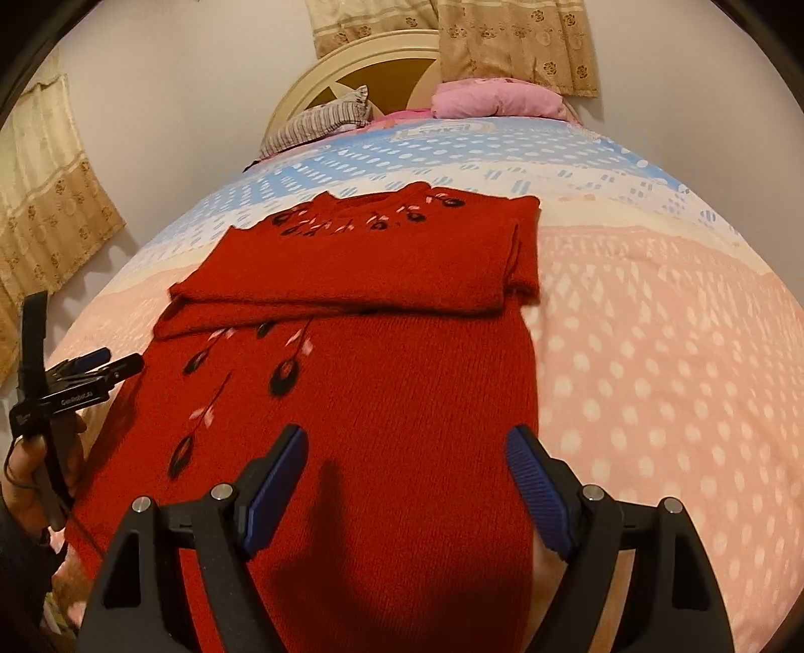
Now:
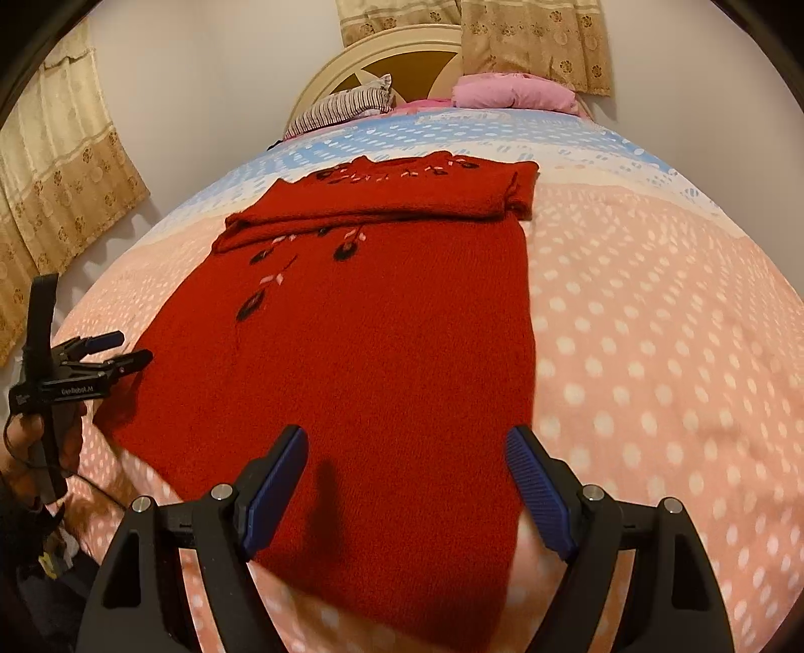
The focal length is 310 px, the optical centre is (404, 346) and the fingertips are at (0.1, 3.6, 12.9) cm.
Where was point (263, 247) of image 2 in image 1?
[199, 345]
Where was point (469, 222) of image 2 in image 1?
[455, 319]
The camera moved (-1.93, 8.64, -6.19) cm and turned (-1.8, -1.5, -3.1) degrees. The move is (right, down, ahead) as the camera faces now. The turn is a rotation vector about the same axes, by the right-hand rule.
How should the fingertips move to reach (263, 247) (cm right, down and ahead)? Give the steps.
Same point in image 1: (199, 345)
Lens distortion: too large to triangulate
Estimated depth ≈ 29.2 cm
Right of the camera ≈ -15.0 cm
Down from the camera ≈ -10.5 cm
From the fingertips = (right, down, depth) - fingertips = (-15.0, -10.5, 29.2) - (0.1, 3.6, 12.9) = (-15.1, -14.1, 16.3) cm
Between the fingers? no
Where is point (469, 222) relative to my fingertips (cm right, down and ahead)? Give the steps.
Same point in image 1: (455, 319)
Lens distortion: too large to triangulate
Estimated depth ≈ 24.1 cm
Right of the camera ≈ 5.4 cm
Down from the camera ≈ -10.3 cm
From the fingertips = (right, down, depth) - fingertips = (5.4, -10.3, 24.1) - (0.1, 3.6, 12.9) = (5.3, -13.9, 11.2) cm
Between the fingers? no
